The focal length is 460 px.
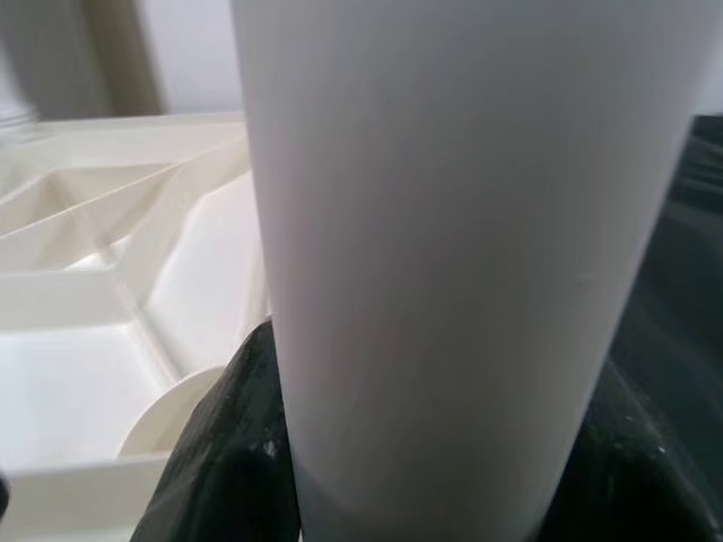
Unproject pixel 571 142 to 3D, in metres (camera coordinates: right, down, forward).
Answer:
(0.021, -0.012, 0.045)

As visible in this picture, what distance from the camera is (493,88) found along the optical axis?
0.138ft

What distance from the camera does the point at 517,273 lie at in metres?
0.050

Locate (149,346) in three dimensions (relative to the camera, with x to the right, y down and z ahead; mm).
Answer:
(-118, 44, 256)

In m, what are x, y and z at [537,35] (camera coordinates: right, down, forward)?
(0.016, -0.021, 0.041)

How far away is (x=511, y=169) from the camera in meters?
0.045

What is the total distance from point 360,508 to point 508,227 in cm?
3.9

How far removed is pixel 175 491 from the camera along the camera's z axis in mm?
56

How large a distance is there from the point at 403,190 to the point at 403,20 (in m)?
0.016

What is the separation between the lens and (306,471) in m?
0.061

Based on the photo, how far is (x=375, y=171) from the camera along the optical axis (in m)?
0.048

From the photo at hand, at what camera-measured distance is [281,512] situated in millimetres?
60

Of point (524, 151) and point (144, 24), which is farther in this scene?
point (144, 24)

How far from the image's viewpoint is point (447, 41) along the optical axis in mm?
41

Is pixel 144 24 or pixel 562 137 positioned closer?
pixel 562 137

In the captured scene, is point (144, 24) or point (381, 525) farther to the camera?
point (144, 24)

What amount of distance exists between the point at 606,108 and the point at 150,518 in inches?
2.69

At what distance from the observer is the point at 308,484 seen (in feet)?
0.201
